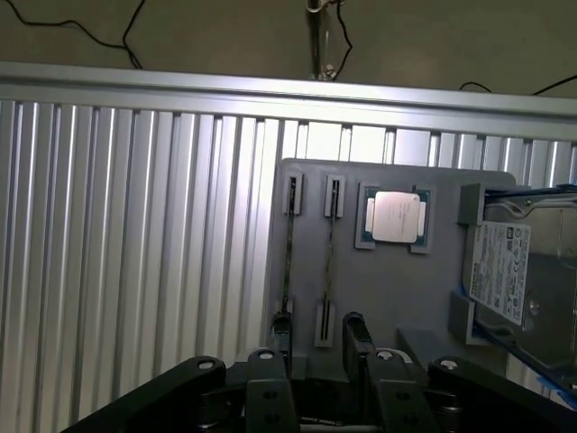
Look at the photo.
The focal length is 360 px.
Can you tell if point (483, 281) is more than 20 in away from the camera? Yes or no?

no

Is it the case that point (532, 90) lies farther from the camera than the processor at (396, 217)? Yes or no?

yes

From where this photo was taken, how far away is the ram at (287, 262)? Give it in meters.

0.317 m

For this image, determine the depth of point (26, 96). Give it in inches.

13.4 in

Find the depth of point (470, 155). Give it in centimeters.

31.2 cm

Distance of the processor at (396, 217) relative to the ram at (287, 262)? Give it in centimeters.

10.1 cm

